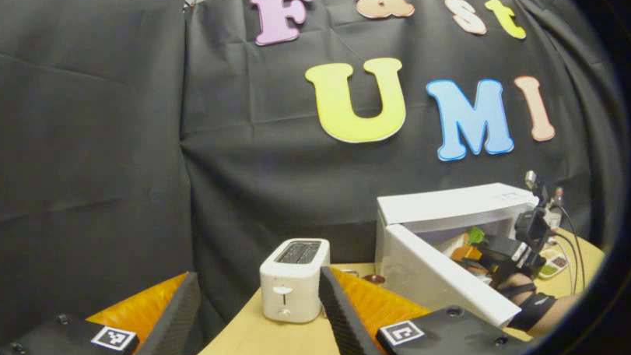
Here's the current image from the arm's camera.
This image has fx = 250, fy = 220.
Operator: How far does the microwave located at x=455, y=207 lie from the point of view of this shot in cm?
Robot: 53.2 centimetres
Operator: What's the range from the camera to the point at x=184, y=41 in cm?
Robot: 87.7 centimetres
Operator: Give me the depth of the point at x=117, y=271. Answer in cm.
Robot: 47.7 centimetres
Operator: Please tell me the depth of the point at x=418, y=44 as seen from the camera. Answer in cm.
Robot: 82.2 centimetres
